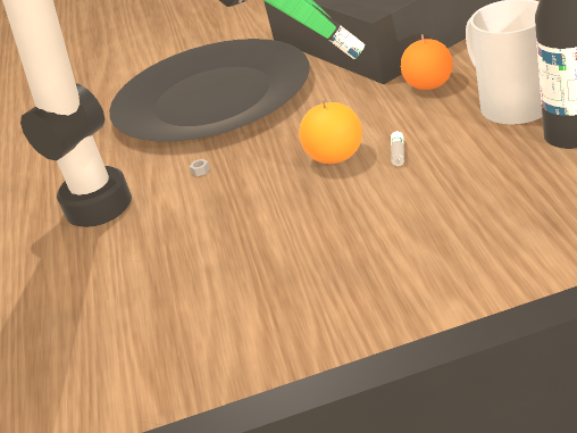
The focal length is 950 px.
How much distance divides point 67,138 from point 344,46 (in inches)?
15.13

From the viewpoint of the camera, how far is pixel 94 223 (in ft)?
3.42

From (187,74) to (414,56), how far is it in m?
0.35

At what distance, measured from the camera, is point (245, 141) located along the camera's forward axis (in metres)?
1.13

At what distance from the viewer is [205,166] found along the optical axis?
1085mm

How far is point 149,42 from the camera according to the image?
1.44 meters

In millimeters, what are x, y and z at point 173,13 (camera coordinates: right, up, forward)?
(-182, 321, 1515)

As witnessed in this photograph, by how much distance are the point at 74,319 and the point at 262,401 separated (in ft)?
1.75

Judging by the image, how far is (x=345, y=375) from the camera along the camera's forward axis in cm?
42.6

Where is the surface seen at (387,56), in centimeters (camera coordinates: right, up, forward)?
(12.2, 19.6, 115.6)

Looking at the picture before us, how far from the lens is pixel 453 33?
1.21 m

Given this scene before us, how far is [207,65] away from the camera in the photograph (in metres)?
1.31

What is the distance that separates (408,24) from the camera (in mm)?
1157

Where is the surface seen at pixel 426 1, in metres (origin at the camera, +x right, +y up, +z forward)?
(0.170, 0.264, 1.161)

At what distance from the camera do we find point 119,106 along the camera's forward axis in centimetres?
124.6
